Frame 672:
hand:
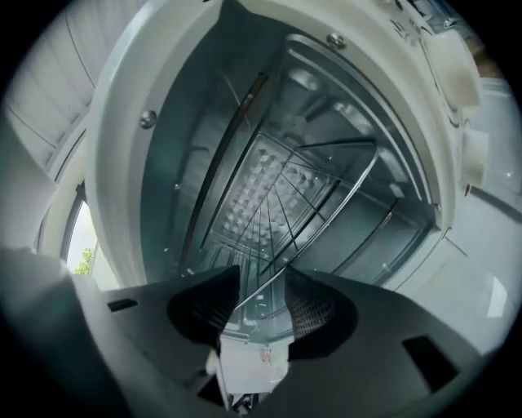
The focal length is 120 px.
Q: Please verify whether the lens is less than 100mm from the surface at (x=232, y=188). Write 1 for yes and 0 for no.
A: 0
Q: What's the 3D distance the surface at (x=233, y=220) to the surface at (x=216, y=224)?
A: 51mm
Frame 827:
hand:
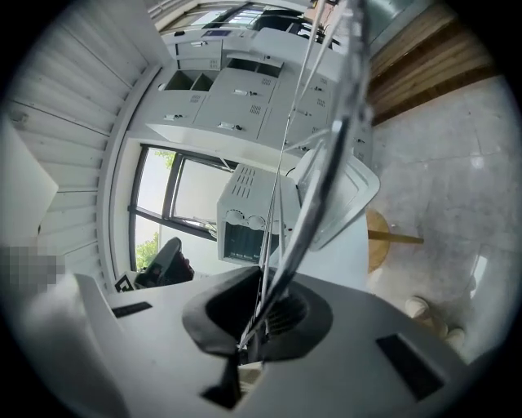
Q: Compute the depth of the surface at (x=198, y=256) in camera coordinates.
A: 1471mm
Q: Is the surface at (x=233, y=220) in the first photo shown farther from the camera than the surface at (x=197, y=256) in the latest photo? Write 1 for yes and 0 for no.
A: 0
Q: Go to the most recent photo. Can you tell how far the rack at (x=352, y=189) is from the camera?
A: 222mm
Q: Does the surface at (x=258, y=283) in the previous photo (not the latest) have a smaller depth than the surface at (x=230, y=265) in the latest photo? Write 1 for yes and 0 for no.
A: 1
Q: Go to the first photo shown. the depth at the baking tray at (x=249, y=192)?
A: 295mm
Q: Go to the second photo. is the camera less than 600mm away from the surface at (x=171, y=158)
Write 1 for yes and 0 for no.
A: 0
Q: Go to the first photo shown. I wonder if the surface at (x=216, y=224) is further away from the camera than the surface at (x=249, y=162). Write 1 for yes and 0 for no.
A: 1
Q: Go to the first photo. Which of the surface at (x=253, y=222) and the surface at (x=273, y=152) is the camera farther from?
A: the surface at (x=253, y=222)
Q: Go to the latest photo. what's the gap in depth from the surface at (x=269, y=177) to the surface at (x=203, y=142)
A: 433mm
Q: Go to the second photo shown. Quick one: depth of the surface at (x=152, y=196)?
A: 1381mm
